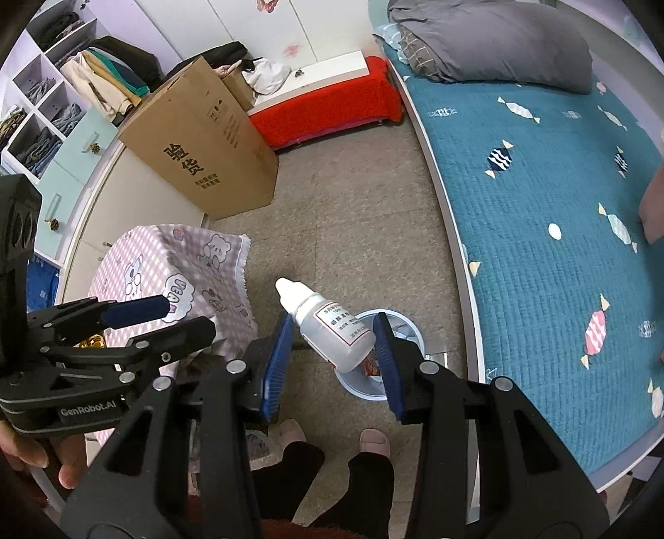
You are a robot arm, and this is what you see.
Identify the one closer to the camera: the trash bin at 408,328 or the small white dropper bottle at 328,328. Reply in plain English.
The small white dropper bottle, by the look of it.

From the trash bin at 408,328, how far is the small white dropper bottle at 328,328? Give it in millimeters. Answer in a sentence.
I get 595 mm.

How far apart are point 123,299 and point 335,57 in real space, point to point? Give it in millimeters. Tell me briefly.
1558 mm

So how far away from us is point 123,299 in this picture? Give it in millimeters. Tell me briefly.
Estimated at 396 mm.

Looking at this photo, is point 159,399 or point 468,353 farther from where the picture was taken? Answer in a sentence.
Point 468,353 is further.

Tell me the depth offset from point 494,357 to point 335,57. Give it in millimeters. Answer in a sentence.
I'd say 792 mm.

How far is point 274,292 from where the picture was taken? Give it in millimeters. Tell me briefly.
1118 mm from the camera.

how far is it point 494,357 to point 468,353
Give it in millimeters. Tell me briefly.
Estimated: 136 mm.

